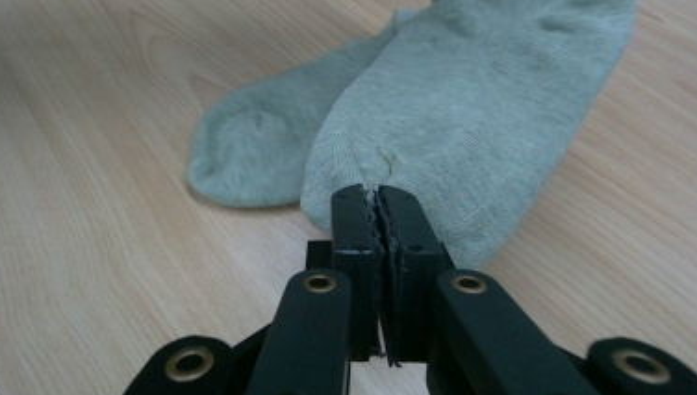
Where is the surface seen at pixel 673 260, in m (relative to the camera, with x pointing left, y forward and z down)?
(-0.144, 0.181, 0.028)

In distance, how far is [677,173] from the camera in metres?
0.208

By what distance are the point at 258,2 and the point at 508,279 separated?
219 millimetres

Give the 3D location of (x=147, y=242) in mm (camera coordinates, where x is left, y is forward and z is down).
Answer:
(83, 164, 18)

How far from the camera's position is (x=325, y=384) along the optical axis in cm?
4.9

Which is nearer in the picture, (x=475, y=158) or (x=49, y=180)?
(x=475, y=158)

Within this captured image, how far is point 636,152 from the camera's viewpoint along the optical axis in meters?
0.213

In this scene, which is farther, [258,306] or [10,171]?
[10,171]

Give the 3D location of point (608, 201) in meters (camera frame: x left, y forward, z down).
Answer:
(-0.124, 0.195, 0.002)

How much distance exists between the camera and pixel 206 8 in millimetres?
248

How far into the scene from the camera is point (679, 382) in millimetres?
53

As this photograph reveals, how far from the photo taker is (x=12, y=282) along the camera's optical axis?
0.493ft

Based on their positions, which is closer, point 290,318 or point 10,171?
point 290,318

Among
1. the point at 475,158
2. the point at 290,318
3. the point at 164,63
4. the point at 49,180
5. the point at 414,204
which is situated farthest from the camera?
the point at 164,63

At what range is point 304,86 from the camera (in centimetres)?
21.6

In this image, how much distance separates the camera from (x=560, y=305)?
0.542 ft

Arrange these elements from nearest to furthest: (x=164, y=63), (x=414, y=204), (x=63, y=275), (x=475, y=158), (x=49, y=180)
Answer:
(x=414, y=204)
(x=475, y=158)
(x=63, y=275)
(x=49, y=180)
(x=164, y=63)

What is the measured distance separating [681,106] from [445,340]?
252mm

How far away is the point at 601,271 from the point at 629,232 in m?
0.028

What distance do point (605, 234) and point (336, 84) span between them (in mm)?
149

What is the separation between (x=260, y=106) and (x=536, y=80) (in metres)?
0.123

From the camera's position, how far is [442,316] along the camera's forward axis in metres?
0.069

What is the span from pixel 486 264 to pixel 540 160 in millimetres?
60
